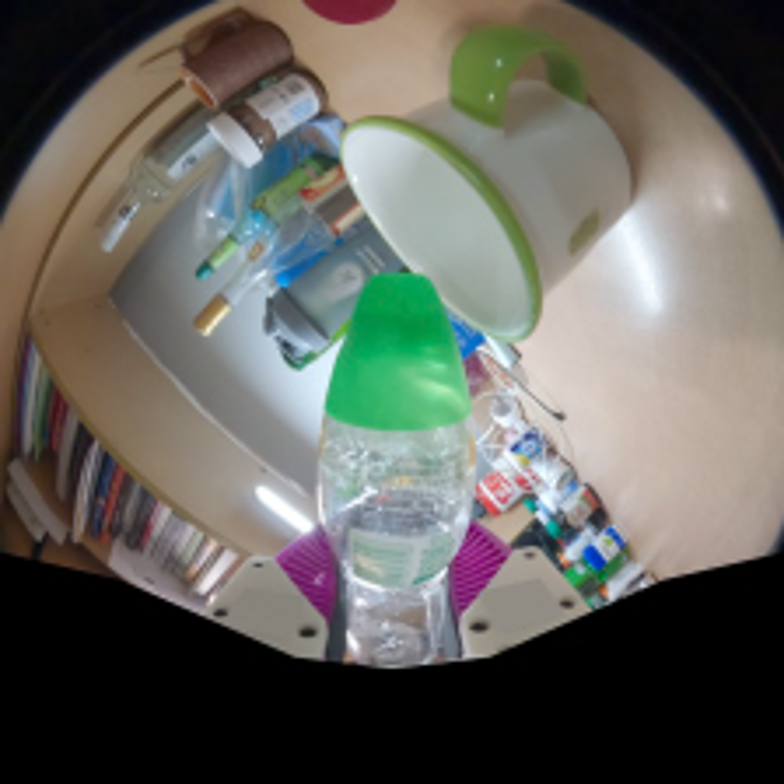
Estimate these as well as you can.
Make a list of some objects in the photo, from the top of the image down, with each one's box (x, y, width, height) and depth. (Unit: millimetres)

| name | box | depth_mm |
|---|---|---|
| book | [140, 500, 32, 53] | 337 |
| book | [192, 550, 46, 45] | 369 |

